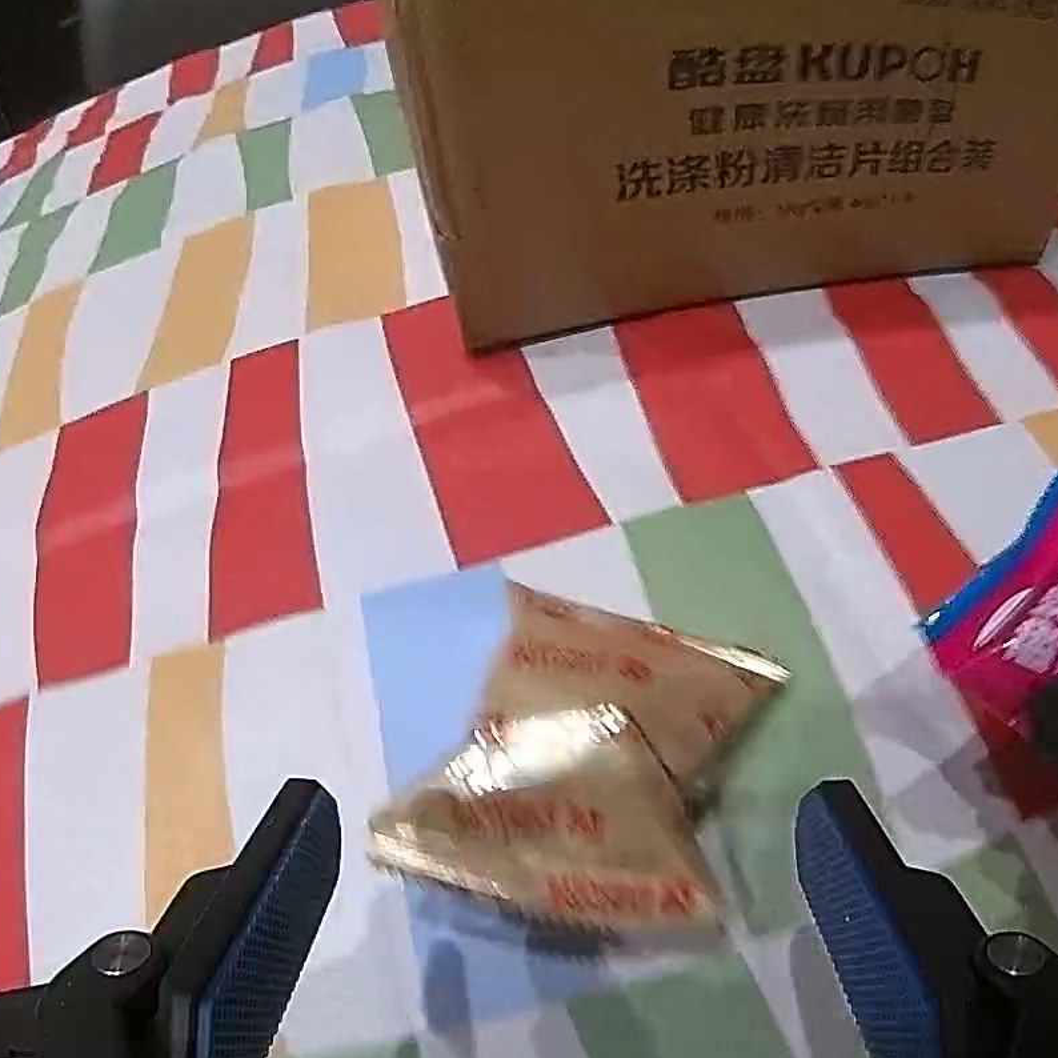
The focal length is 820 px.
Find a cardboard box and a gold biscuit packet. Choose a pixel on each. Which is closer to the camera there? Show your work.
Cardboard box: pixel (692, 64), depth ≈ 18.2 cm
Gold biscuit packet: pixel (558, 816), depth ≈ 14.3 cm
Depths: 14.3 < 18.2
Closer to the camera: gold biscuit packet
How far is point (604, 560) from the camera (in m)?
0.21
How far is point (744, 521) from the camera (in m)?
0.21
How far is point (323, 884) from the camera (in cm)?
10.9
